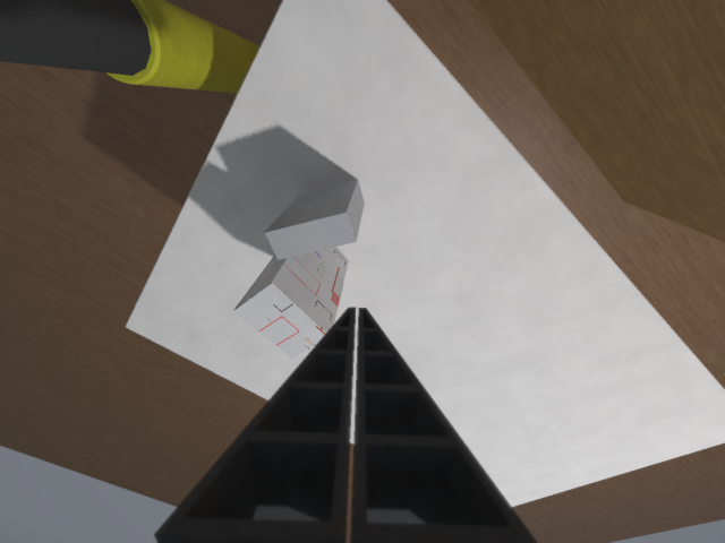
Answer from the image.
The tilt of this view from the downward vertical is 31°.
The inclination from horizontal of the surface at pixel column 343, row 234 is 0°.
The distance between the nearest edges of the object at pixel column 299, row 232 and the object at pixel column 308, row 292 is 0.5 cm.
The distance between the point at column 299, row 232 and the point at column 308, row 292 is 6.7 cm.
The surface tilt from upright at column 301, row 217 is 1°.
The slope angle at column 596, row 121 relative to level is 90°.
